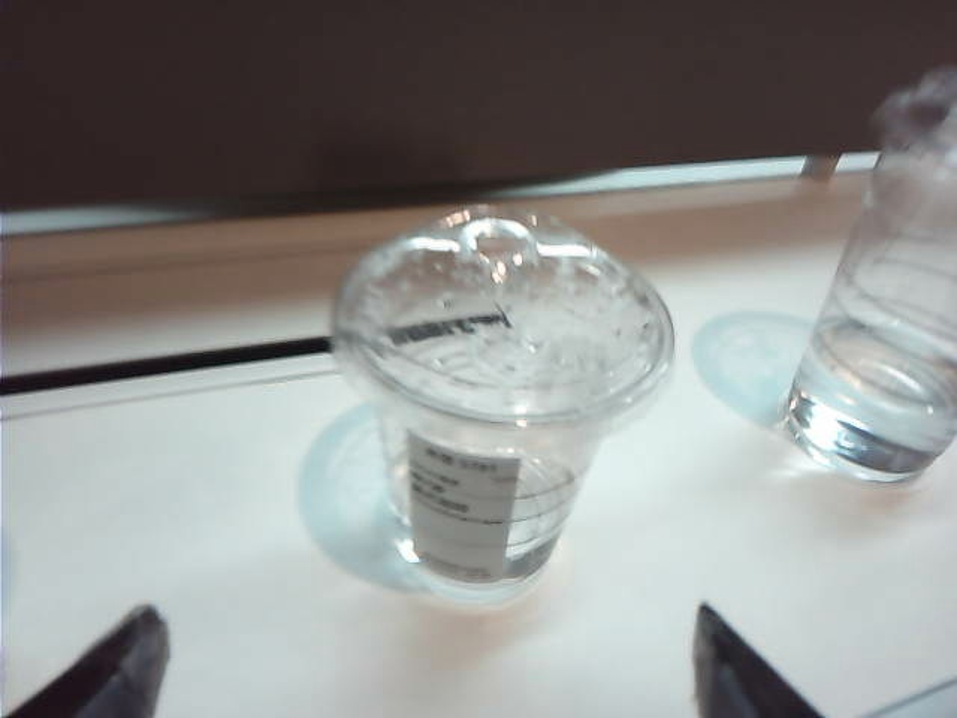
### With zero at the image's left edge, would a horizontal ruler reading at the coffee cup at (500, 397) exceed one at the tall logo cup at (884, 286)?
no

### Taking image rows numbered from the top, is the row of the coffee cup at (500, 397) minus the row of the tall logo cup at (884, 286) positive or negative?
positive

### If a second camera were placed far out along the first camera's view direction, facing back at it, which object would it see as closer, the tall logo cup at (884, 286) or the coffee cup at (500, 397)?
the tall logo cup

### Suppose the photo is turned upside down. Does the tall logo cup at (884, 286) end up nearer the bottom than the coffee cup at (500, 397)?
yes

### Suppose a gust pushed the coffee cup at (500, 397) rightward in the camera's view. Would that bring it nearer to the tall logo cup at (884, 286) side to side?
yes

